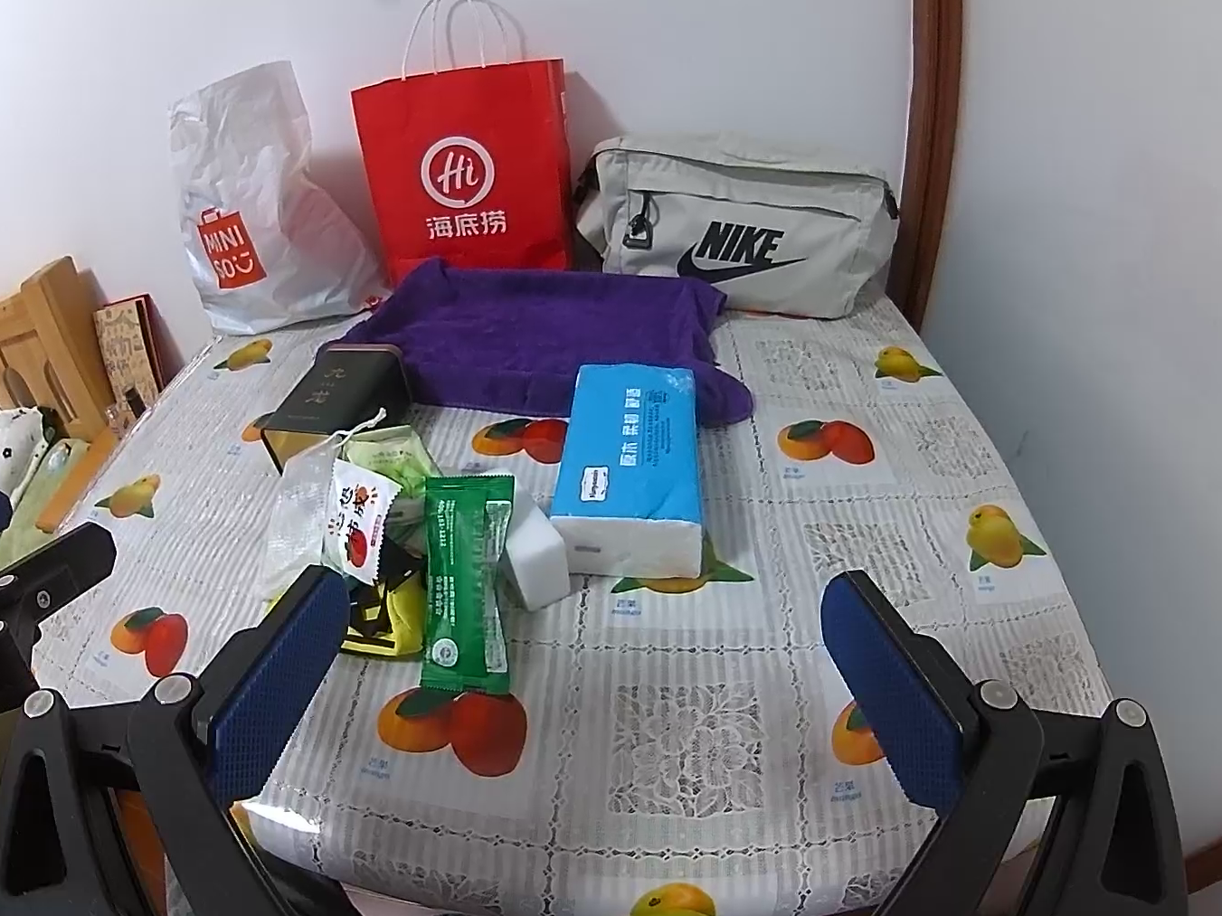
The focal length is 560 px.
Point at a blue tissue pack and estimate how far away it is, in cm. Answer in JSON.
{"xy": [627, 492], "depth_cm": 32.1}
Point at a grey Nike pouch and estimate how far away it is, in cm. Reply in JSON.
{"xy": [788, 231], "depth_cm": 55.5}
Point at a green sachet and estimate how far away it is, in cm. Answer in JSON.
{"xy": [466, 513], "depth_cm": 31.0}
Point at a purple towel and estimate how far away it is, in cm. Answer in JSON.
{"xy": [501, 341], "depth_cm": 57.0}
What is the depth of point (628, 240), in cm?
59.8
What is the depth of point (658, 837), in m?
0.209
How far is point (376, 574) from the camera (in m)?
0.292
